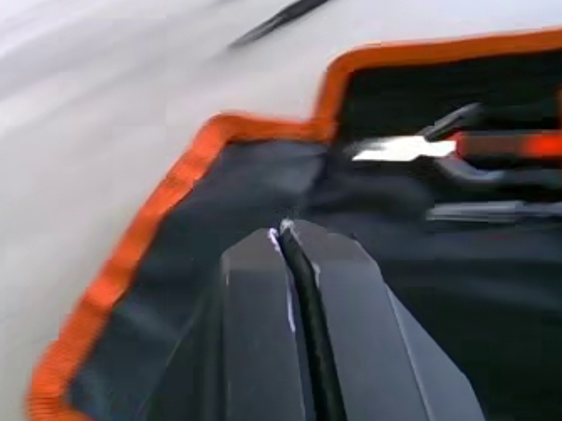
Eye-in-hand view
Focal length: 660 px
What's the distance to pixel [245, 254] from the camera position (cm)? 8.3 cm.
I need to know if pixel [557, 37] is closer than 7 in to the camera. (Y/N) N.
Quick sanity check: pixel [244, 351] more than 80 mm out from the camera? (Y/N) N.
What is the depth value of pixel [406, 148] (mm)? 238 mm.
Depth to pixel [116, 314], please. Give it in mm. 197 mm.
